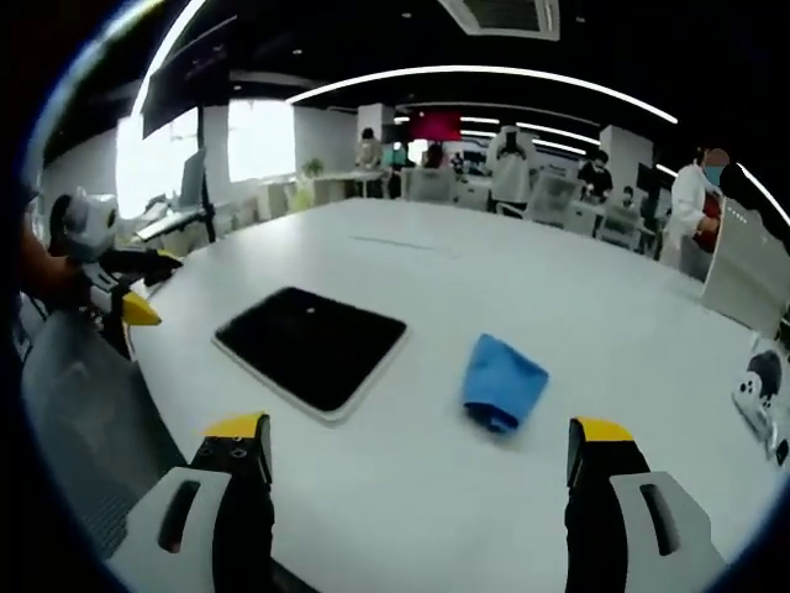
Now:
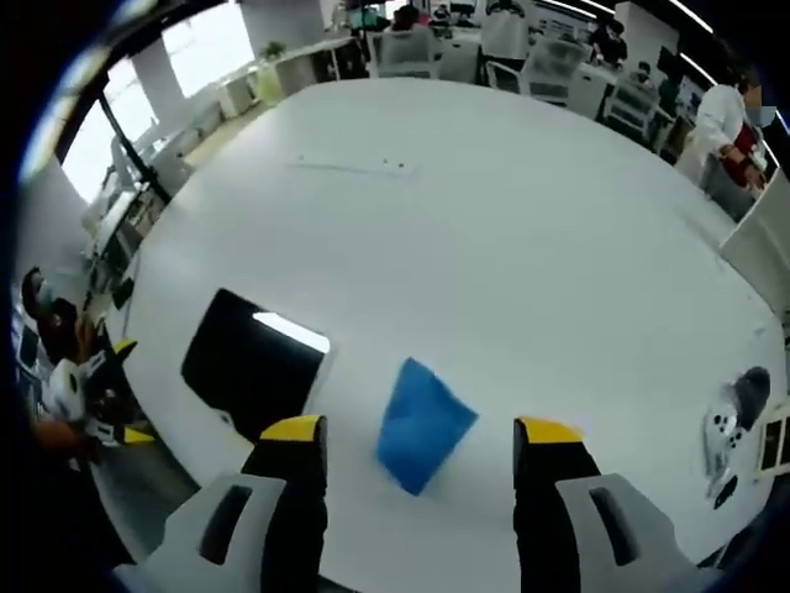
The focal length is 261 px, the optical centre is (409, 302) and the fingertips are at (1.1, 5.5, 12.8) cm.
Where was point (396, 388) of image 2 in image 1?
[475, 350]
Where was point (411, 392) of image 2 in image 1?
[489, 353]
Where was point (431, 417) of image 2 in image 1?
[510, 370]
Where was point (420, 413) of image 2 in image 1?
[500, 366]
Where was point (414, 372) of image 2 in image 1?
[489, 342]
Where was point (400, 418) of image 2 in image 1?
[483, 367]
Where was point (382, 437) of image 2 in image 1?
[464, 384]
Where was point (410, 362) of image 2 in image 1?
[484, 336]
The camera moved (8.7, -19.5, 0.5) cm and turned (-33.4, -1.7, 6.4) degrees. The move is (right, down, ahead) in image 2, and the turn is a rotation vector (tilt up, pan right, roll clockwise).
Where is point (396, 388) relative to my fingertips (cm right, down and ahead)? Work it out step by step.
Same point in image 1: (475, 350)
Lens distortion: small
Corrected for the turn = (475, 350) rotated by (33.4, 1.7, -6.4) degrees = (485, 182)
Disparity in y = 182 - 388 = -206 px
Pixels from centre = 182 - 302 = -120 px
Depth = (focal length · move down - pixels from centre · move ahead) / disparity = (261 · (-19.5) - (-120) · 0.5) / (-206) = (-5089.5 - (-60)) / (-206) = -5029.5 / (-206) = 24.4 cm
Right of the camera ≈ -1.2 cm
Down from the camera ≈ 8.4 cm
Offset = (right, down, depth) - fingertips = (-1.2, 8.4, 24.4) - (1.1, 5.5, 12.8) = (-2.3, 2.9, 11.6) cm
Between the fingers? no
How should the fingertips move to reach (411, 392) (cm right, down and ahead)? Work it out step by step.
Same point in image 1: (489, 353)
Lens distortion: small
Corrected for the turn = (489, 353) rotated by (33.4, 1.7, -6.4) degrees = (500, 184)
Disparity in y = 184 - 392 = -208 px
Pixels from centre = 184 - 302 = -118 px
Depth = (focal length · move down - pixels from centre · move ahead) / disparity = (261 · (-19.5) - (-118) · 0.5) / (-208) = (-5089.5 - (-59)) / (-208) = -5030.5 / (-208) = 24.2 cm
Right of the camera ≈ 0.2 cm
Down from the camera ≈ 8.7 cm
Offset = (right, down, depth) - fingertips = (0.2, 8.7, 24.2) - (1.1, 5.5, 12.8) = (-0.9, 3.2, 11.4) cm
Between the fingers? no
